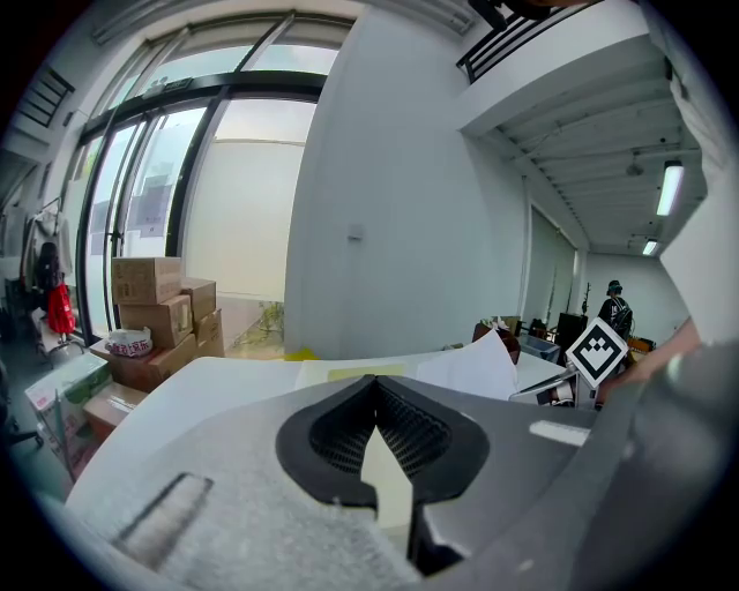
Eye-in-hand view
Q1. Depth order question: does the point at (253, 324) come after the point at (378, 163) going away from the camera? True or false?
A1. true

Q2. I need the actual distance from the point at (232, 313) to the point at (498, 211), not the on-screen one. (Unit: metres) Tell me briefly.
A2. The real-world distance between the point at (232, 313) and the point at (498, 211) is approximately 2.400 meters.

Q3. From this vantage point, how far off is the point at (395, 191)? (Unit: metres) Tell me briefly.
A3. The point at (395, 191) is at a depth of 1.011 meters.

